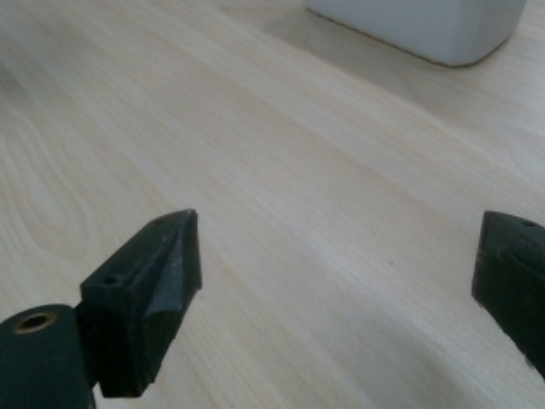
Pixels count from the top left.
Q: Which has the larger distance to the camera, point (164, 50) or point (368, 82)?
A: point (164, 50)
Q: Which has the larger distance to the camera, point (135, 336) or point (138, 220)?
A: point (138, 220)
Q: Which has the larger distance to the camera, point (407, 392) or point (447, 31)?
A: point (447, 31)
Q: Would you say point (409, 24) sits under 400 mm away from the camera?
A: yes
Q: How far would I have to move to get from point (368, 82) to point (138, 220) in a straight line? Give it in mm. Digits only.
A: 151
